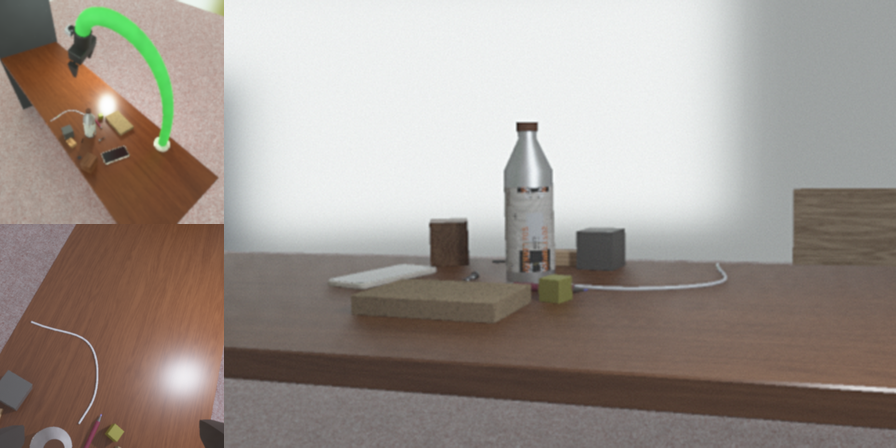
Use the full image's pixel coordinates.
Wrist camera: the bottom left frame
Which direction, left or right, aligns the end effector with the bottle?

Left.

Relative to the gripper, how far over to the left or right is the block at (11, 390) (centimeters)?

Left by 21.7 centimeters.

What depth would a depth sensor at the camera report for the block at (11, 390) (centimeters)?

52.4 centimeters.

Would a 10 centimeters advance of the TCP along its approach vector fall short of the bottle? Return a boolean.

True

